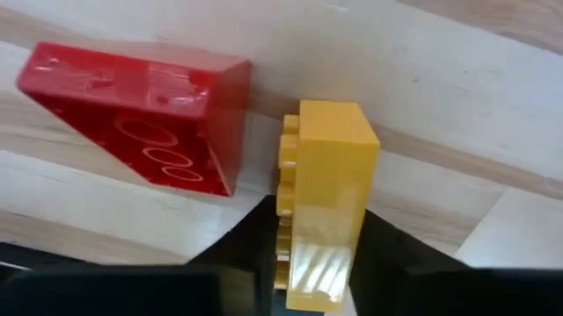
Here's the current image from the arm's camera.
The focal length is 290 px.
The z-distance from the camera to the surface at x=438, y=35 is 0.082m.
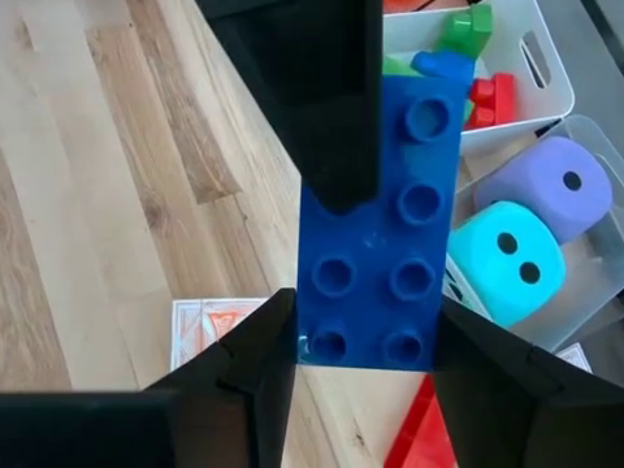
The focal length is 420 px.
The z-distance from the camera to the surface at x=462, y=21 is 0.392m.
